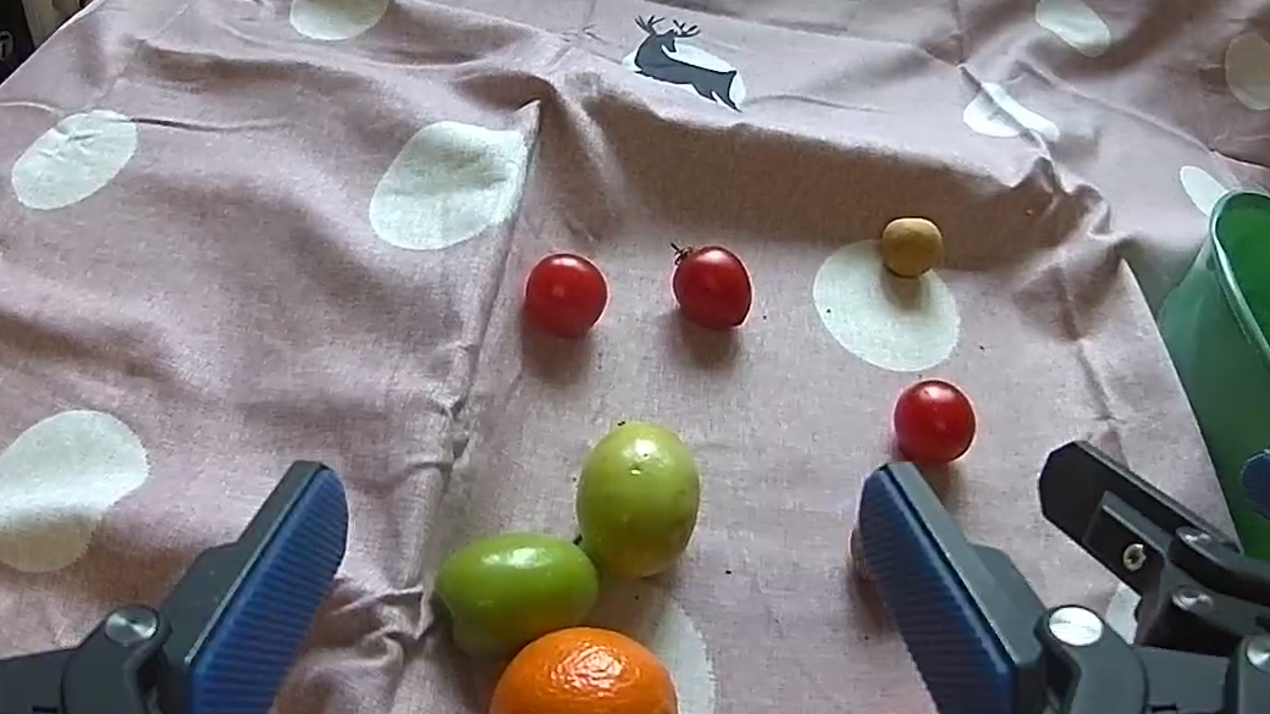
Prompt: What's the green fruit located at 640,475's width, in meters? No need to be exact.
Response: 0.03 m

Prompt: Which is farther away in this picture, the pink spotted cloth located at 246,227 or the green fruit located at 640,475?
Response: the pink spotted cloth

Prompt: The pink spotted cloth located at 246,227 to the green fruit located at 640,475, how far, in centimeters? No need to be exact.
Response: 18 cm

